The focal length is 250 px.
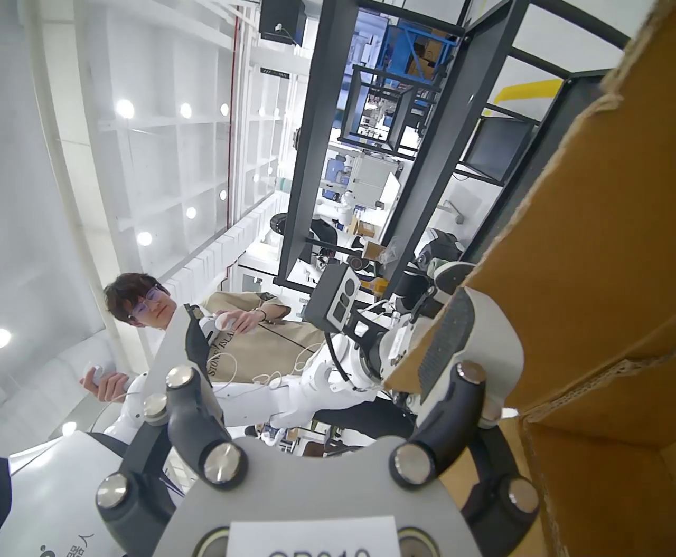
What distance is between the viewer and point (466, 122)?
1.619 feet

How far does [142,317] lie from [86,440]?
621 millimetres

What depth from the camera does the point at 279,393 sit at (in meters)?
0.568

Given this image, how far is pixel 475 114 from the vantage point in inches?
19.14

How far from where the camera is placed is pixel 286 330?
92.0 centimetres

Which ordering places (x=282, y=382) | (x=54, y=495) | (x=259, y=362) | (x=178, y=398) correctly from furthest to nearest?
(x=259, y=362), (x=282, y=382), (x=54, y=495), (x=178, y=398)

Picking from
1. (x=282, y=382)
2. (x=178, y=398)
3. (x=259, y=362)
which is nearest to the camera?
(x=178, y=398)

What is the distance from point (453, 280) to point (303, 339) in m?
0.733

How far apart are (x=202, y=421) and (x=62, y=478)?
42.1 centimetres

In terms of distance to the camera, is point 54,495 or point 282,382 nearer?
point 54,495

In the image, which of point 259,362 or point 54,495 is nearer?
point 54,495

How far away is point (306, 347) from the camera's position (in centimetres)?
87.7

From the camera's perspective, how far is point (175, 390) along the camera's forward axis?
74 mm

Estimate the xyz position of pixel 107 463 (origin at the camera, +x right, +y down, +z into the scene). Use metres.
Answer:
(-0.291, 0.235, 0.334)

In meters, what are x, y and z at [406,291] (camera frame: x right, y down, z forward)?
(0.465, 0.043, 1.471)

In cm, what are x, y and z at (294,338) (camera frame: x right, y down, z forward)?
(-11.0, 18.8, 89.5)

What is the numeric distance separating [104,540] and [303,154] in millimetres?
687

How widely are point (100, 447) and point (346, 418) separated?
70.1cm

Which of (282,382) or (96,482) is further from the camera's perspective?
(282,382)

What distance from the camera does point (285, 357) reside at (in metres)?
0.841

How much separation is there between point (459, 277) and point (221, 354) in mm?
783

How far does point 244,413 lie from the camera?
0.538 m

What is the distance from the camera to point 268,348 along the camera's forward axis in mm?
854
